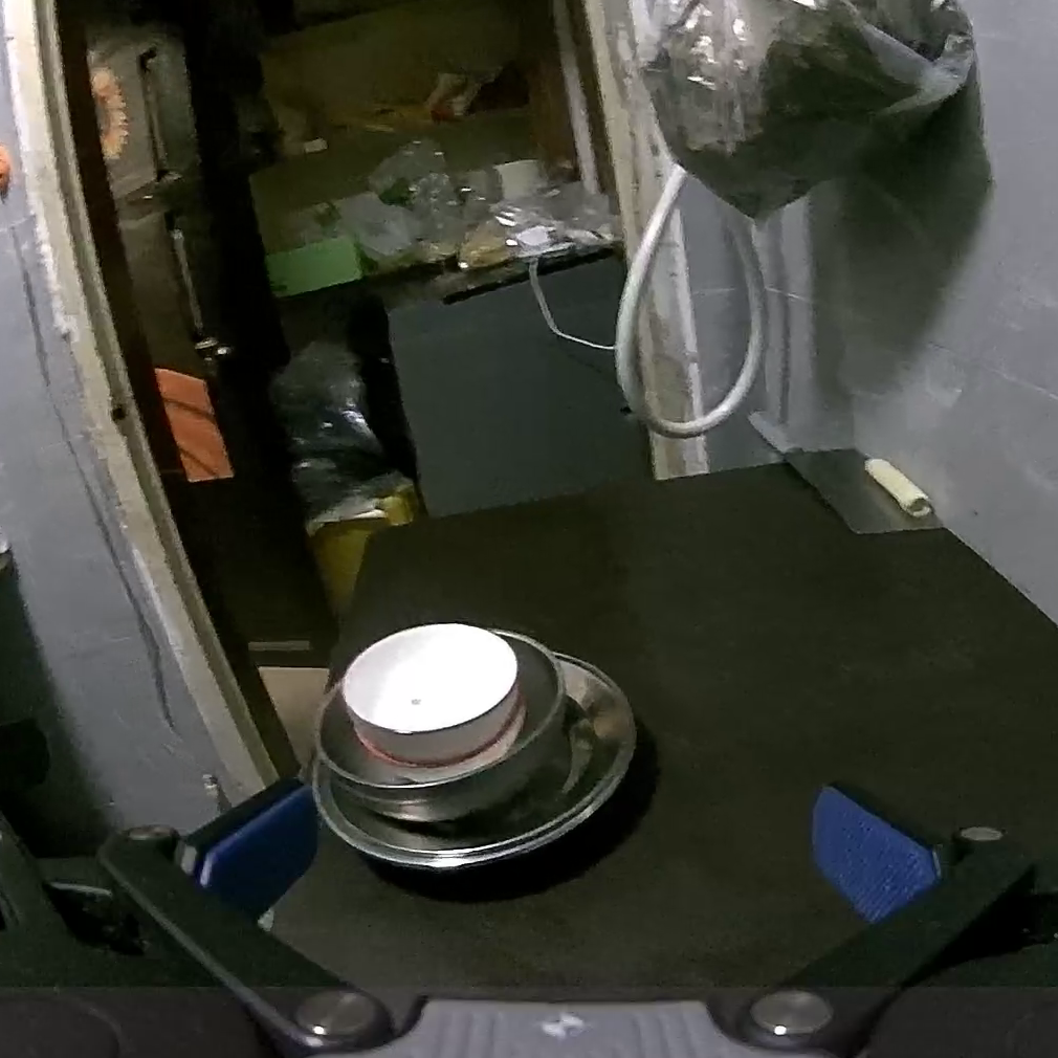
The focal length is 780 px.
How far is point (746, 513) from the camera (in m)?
0.646
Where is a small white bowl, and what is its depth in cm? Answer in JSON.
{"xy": [436, 692], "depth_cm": 35.9}
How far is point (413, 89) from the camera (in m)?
1.720
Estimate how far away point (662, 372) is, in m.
0.940
